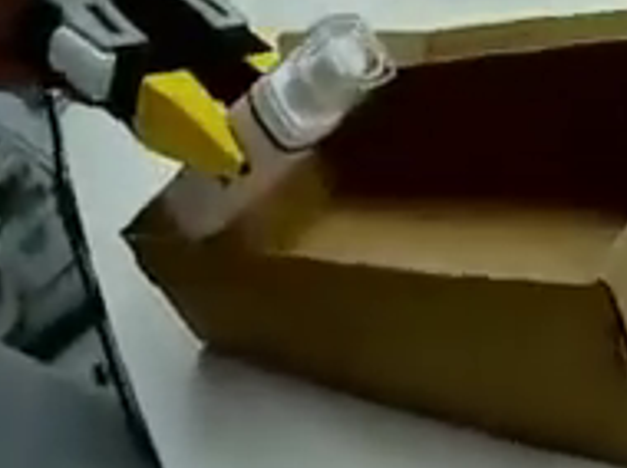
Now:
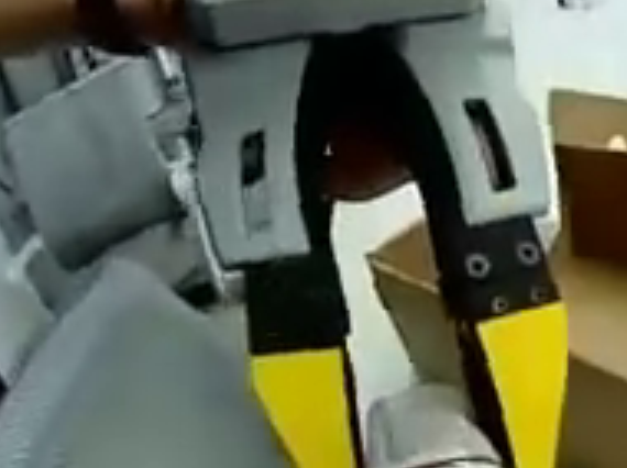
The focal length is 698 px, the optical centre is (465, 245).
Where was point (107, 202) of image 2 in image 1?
out of view
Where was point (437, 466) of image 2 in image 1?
moved
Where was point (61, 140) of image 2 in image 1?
out of view
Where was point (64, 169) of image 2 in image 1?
out of view
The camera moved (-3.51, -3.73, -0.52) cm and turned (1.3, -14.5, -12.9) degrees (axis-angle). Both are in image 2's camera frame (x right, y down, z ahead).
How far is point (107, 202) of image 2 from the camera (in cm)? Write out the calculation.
Match in image 1: out of view, so can't triangulate
Depth by eye ~ 202.7 cm
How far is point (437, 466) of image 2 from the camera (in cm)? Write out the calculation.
Match in image 1: it moved, so can't triangulate
Depth by eye ~ 12.7 cm
